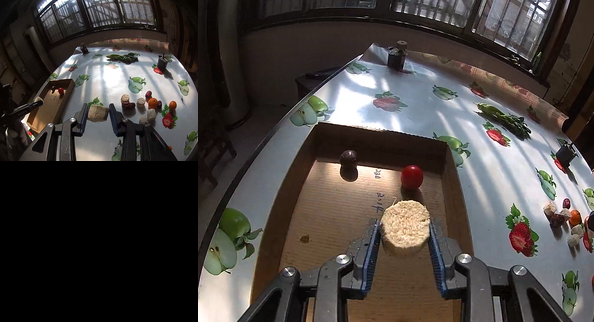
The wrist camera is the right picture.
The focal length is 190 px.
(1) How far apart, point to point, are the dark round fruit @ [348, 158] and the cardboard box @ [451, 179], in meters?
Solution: around 0.140 m
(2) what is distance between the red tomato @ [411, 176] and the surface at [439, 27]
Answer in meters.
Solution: around 1.290 m
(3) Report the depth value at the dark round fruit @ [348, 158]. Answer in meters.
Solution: around 0.237 m
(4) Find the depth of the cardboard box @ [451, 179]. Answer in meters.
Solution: around 0.241 m
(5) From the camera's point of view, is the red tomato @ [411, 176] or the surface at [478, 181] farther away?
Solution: the surface at [478, 181]
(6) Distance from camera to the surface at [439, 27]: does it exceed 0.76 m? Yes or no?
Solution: yes
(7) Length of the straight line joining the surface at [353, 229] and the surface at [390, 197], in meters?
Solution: around 0.062 m
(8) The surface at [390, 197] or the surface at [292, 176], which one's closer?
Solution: the surface at [292, 176]
